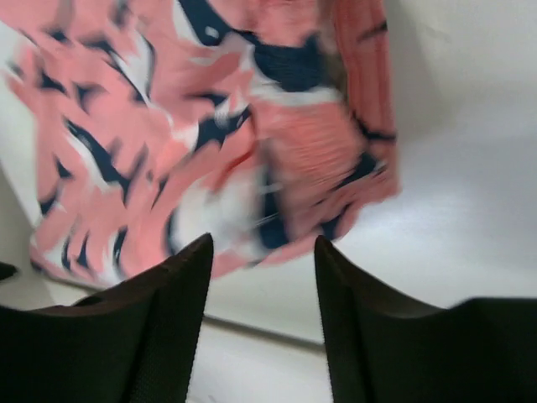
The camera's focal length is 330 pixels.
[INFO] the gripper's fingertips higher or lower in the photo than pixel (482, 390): Higher
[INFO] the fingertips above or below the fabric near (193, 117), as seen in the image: Below
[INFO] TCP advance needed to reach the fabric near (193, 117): 13 centimeters
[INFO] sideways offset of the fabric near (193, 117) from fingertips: Left 6 centimeters
